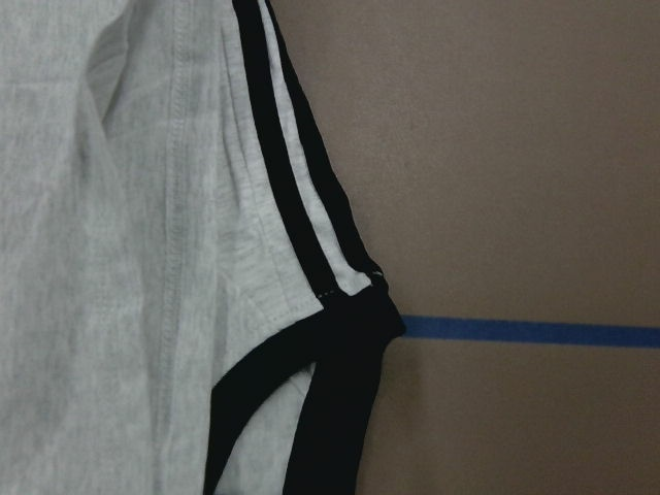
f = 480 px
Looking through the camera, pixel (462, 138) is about 9.3 inches away.
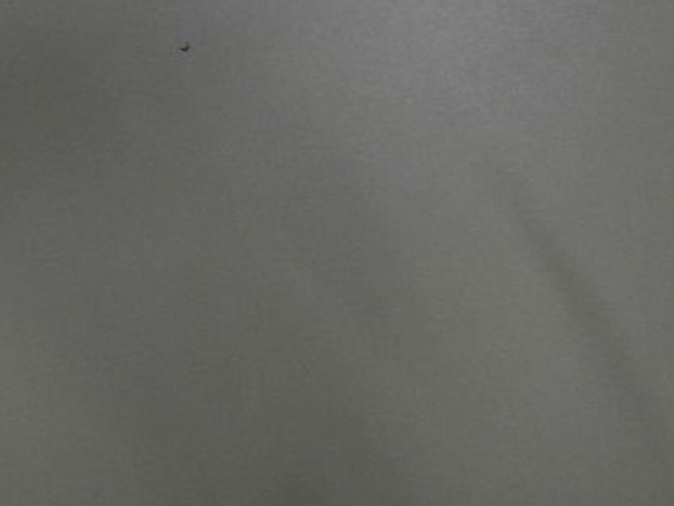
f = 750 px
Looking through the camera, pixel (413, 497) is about 10.6 inches away.
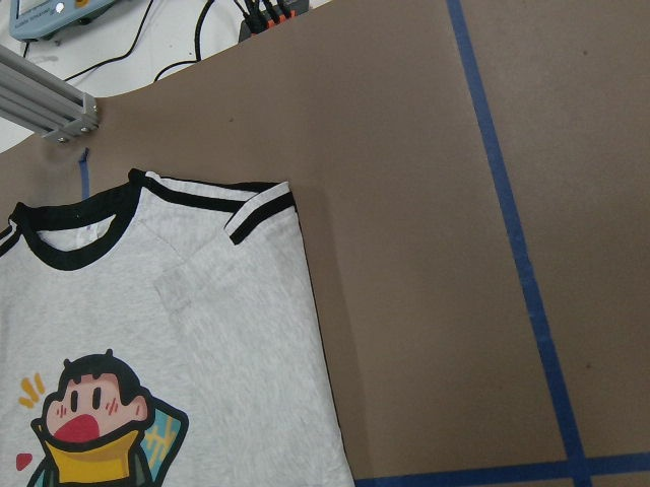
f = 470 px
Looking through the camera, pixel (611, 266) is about 11.7 inches away.
